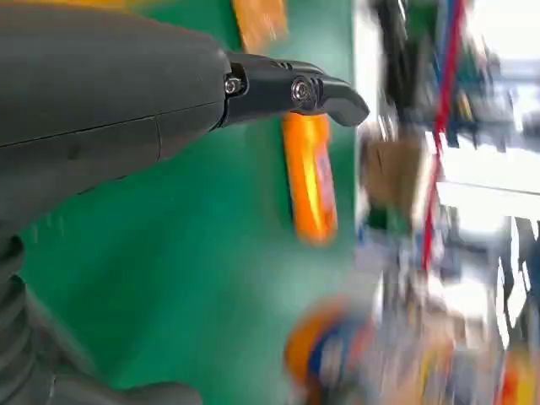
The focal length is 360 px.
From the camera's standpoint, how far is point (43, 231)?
9.55 inches

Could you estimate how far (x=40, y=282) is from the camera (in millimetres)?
246

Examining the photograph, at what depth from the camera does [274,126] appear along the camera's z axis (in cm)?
51.1

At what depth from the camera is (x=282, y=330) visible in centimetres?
65.8

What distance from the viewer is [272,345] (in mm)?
627
